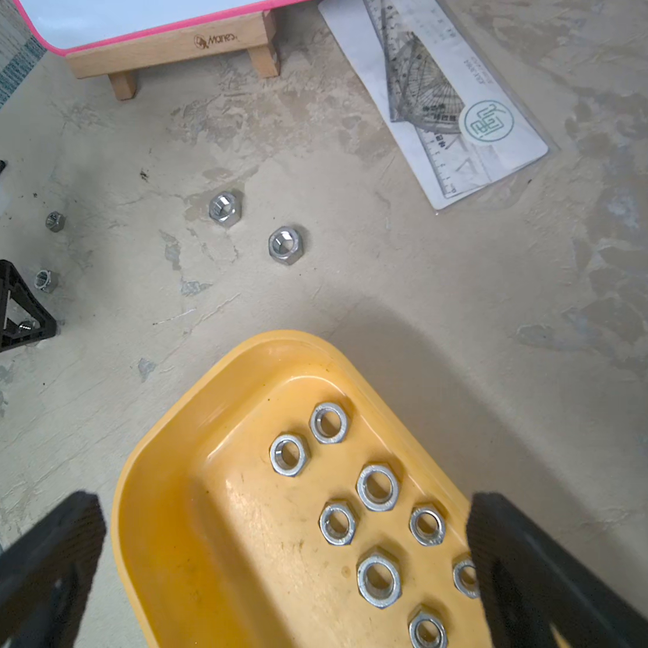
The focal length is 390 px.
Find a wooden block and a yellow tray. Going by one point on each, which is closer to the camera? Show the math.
Wooden block: at (238, 32), depth ~ 30.8 cm
Yellow tray: at (230, 569), depth ~ 25.4 cm
Compare the depths: 25.4 < 30.8
Closer to the camera: yellow tray
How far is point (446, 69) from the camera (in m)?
0.294
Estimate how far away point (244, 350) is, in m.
0.223
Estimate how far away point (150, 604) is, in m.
0.208
